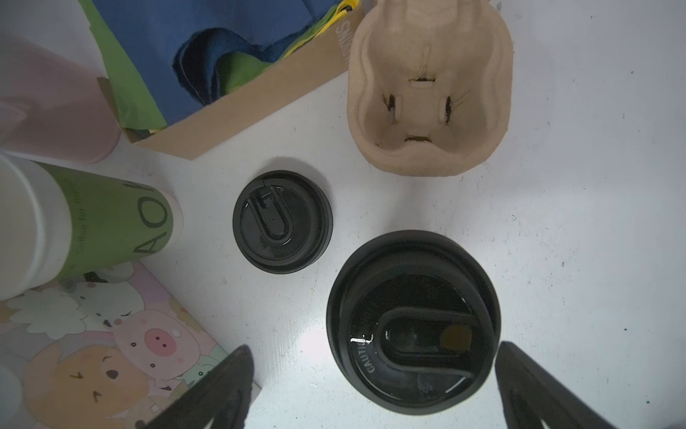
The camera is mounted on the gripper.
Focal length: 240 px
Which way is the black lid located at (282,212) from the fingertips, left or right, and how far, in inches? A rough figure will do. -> left: 3 in
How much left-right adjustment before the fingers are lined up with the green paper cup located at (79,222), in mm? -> left: 188 mm
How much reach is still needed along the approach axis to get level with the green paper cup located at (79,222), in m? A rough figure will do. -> 0.08 m
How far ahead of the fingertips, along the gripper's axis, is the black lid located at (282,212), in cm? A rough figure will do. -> 13 cm
